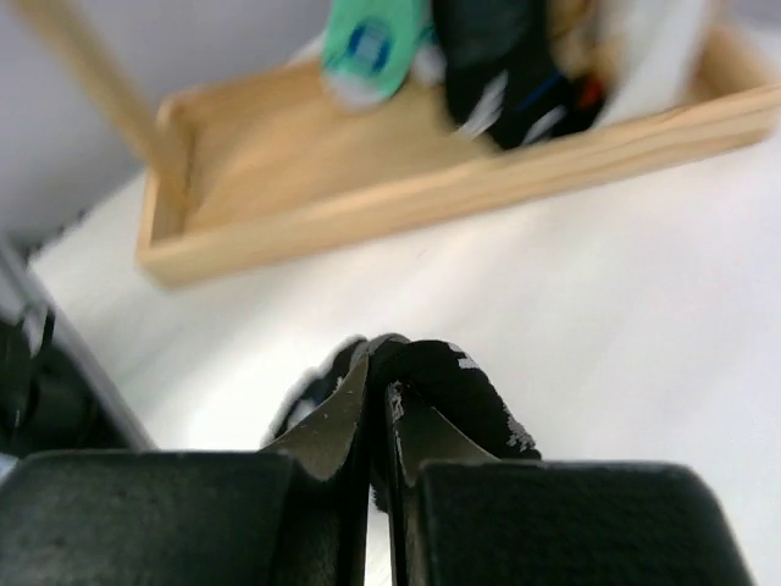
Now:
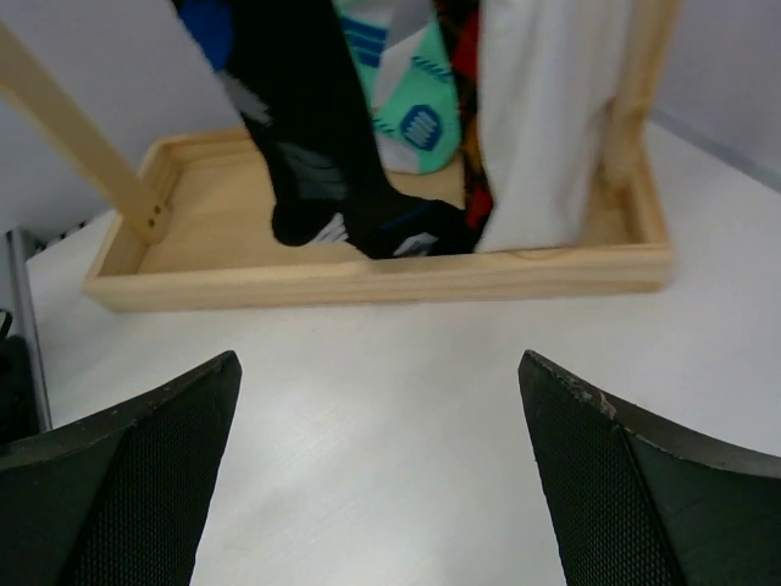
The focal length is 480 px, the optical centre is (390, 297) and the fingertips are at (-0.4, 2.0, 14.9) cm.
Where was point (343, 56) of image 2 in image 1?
out of view
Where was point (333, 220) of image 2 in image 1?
[486, 93]
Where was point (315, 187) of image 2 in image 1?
[491, 40]
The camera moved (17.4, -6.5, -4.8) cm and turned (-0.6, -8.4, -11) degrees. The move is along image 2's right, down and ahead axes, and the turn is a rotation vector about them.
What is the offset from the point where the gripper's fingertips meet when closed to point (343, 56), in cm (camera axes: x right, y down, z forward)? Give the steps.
Same point in image 1: out of view, so can't triangulate
Depth ≈ 23.6 cm
Right of the camera = (x - centre x) * depth / focal length = (343 - 390) * 23.6 / 480 = -2.3 cm
Down from the camera = (y - centre y) * depth / focal length = (56 - 297) * 23.6 / 480 = -11.8 cm
From the fingertips = (right, down, depth) - fingertips = (-2.3, -11.8, 23.6) - (-0.4, 2.0, 14.9) = (-1.9, -13.8, 8.7) cm
Would the fingertips close on that exact spot? no
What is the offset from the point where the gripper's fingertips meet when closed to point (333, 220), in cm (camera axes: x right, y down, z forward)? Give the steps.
Same point in image 1: (486, 93)
Lens distortion: small
Corrected for the turn = (486, 93) rotated by (0.6, 8.4, 11) degrees = (603, 107)
Disparity in x = 603 - 333 = 270 px
Pixels from centre = 603 - 390 = 213 px
Depth = (focal length * move right - pixels from centre * move ahead) / disparity = (480 * 17.4 - 213 * (-4.8)) / 270 = (8352 - (-1022.4)) / 270 = 9374.4 / 270 = 34.7 cm
Right of the camera = (x - centre x) * depth / focal length = (333 - 390) * 34.7 / 480 = -4.1 cm
Down from the camera = (y - centre y) * depth / focal length = (220 - 297) * 34.7 / 480 = -5.6 cm
From the fingertips = (right, down, depth) - fingertips = (-4.1, -5.6, 34.7) - (-0.4, 2.0, 14.9) = (-3.7, -7.6, 19.8) cm
Would the fingertips close on that exact spot? no
